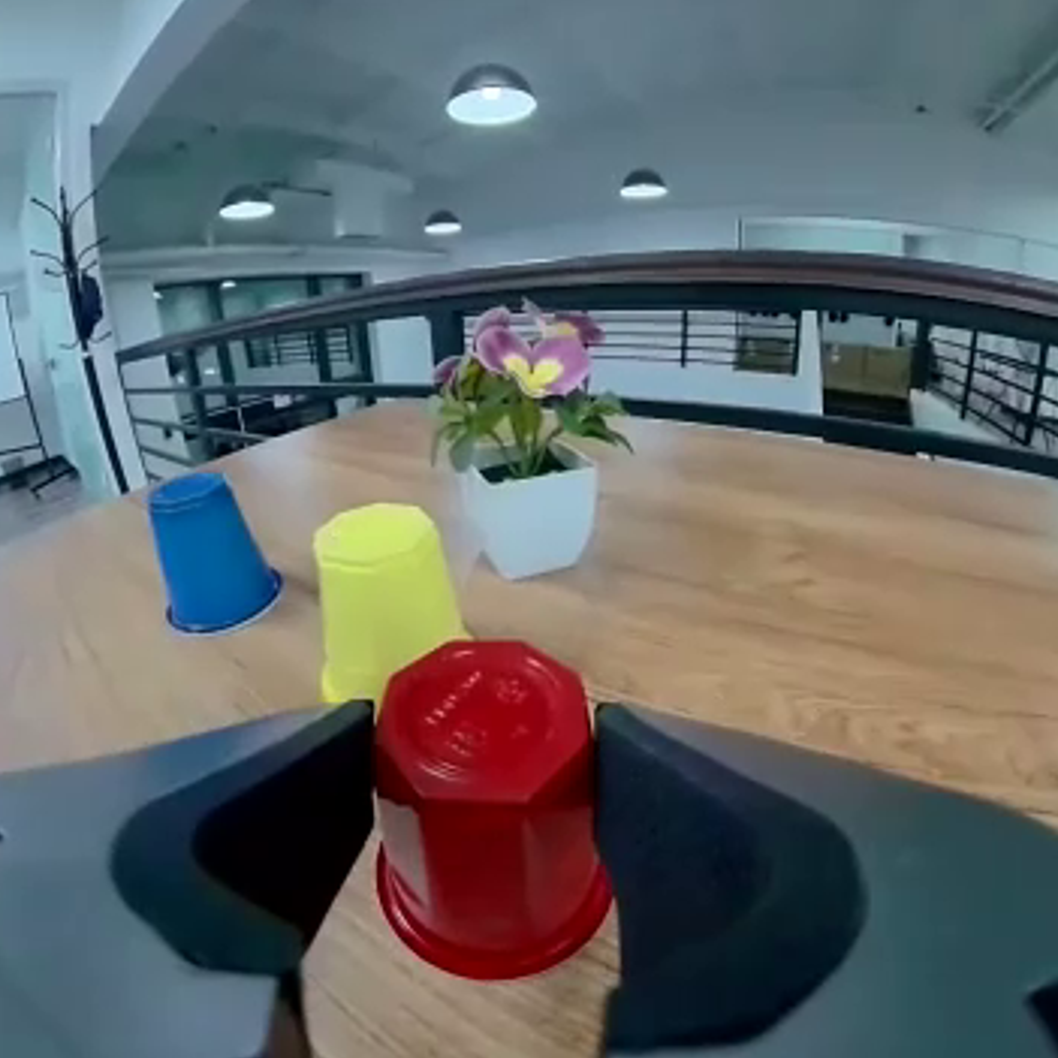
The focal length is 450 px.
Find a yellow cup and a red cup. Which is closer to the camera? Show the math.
Yellow cup: pixel (387, 598), depth ≈ 16.0 cm
Red cup: pixel (495, 887), depth ≈ 8.0 cm
Depths: 8.0 < 16.0
Answer: red cup
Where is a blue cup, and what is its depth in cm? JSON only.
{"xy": [221, 580], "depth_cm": 22.9}
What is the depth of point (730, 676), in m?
0.186
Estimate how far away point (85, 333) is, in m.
1.580
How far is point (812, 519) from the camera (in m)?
0.307
